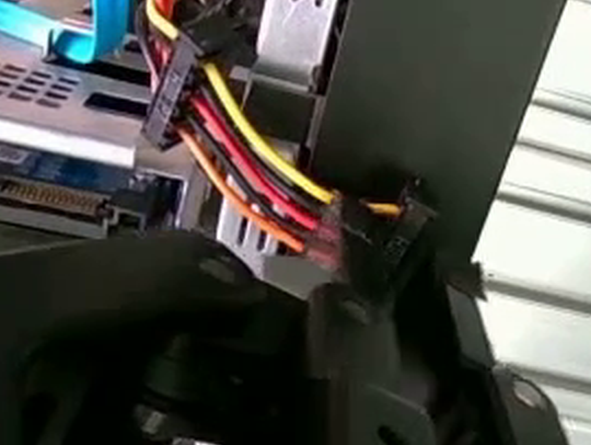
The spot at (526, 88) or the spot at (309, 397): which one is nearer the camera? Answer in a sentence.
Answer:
Of the spot at (526, 88) and the spot at (309, 397), the camera is closer to the spot at (309, 397).
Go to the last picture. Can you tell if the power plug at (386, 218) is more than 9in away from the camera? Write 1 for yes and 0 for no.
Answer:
0
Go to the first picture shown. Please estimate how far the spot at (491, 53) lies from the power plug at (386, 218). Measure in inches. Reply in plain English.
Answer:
Straight-line distance, the spot at (491, 53) to the power plug at (386, 218): 1.3in.
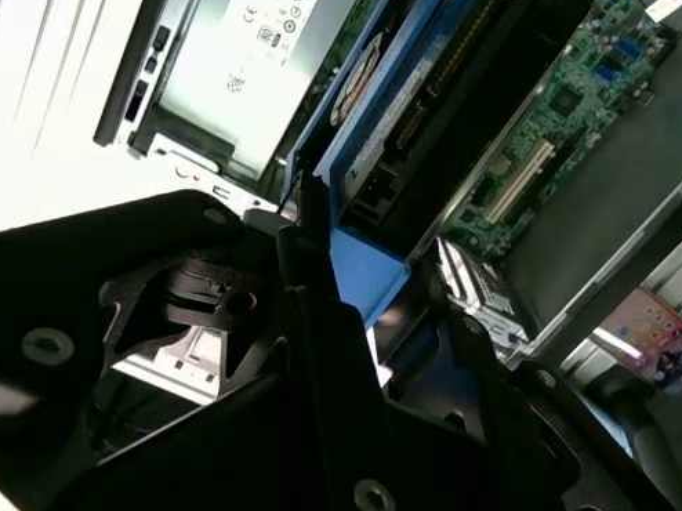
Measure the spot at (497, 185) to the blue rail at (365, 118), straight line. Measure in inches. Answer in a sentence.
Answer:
The distance separating the spot at (497, 185) and the blue rail at (365, 118) is roughly 14.9in.
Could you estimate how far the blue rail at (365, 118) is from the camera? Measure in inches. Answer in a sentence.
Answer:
The camera sees the blue rail at (365, 118) at a depth of 5.9in.
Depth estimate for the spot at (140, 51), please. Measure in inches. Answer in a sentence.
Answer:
The spot at (140, 51) is at a depth of 12.0in.
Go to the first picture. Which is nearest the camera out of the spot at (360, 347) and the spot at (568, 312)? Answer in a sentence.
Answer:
Measured from the camera, the closer of the spot at (360, 347) and the spot at (568, 312) is the spot at (360, 347).
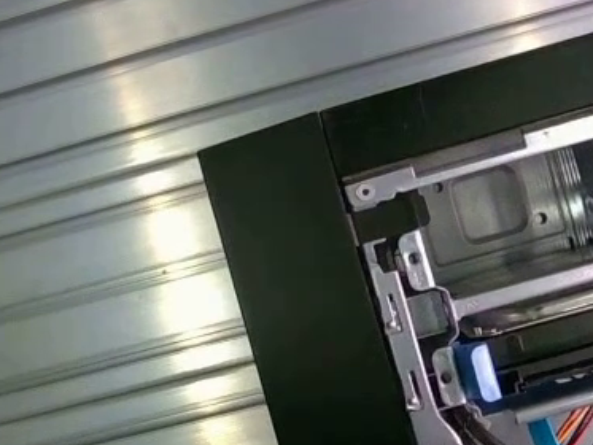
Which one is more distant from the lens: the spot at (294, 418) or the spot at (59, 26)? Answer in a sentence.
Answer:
As for the spot at (294, 418) and the spot at (59, 26), the farther away is the spot at (59, 26).
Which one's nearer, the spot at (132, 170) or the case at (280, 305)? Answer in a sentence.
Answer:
Comparing how far the spot at (132, 170) and the case at (280, 305) are from the camera, the nearer is the case at (280, 305).
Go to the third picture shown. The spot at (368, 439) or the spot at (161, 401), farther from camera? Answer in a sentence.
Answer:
Seen from the camera, of the spot at (368, 439) and the spot at (161, 401) the further one is the spot at (161, 401).
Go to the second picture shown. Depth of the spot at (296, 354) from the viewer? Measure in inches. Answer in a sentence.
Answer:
The estimated depth of the spot at (296, 354) from the camera is 3.4in.
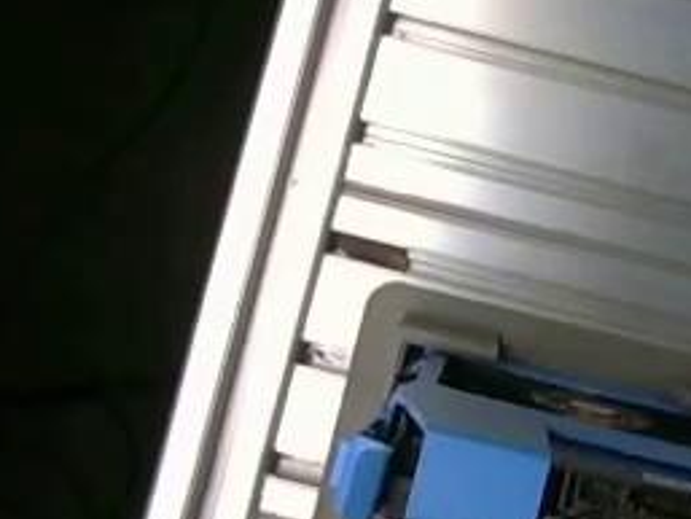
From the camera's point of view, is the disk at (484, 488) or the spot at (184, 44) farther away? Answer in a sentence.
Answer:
Given the spot at (184, 44) and the disk at (484, 488), the farther one from the lens is the spot at (184, 44).
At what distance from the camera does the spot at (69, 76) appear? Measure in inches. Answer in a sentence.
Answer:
The spot at (69, 76) is at a depth of 48.8in.
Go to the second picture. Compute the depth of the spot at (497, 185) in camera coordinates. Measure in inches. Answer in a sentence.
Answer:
The camera is separated from the spot at (497, 185) by 19.7in.
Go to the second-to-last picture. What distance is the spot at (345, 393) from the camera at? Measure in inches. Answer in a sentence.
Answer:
The scene depth at the spot at (345, 393) is 6.8in.
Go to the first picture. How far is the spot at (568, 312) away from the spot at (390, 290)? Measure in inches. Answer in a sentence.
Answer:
Measured point to point, the spot at (568, 312) and the spot at (390, 290) are 10.5in apart.
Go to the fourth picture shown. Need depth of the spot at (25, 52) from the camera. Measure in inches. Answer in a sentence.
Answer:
Relative to the camera, the spot at (25, 52) sits at a depth of 49.0in.
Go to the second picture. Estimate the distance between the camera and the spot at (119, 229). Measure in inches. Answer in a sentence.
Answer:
The z-distance from the camera to the spot at (119, 229) is 3.6in.
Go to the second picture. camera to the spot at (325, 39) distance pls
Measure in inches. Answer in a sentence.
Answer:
The distance from the camera to the spot at (325, 39) is 12.3in.
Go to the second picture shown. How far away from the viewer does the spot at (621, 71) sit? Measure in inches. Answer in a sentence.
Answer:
The spot at (621, 71) appears at a camera distance of 18.1in.
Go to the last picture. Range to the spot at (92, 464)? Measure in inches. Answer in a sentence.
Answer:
The camera is separated from the spot at (92, 464) by 49.7in.
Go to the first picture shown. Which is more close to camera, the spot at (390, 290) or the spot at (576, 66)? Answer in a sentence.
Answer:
Measured from the camera, the closer of the spot at (390, 290) and the spot at (576, 66) is the spot at (390, 290).
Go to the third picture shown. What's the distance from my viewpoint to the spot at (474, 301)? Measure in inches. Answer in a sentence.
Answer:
By my estimate, the spot at (474, 301) is 7.4in from the camera.
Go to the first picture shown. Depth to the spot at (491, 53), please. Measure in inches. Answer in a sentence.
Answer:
The camera is separated from the spot at (491, 53) by 6.1in.
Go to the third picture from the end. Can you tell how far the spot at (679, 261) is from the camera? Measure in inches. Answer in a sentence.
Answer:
The photo places the spot at (679, 261) at a depth of 22.4in.
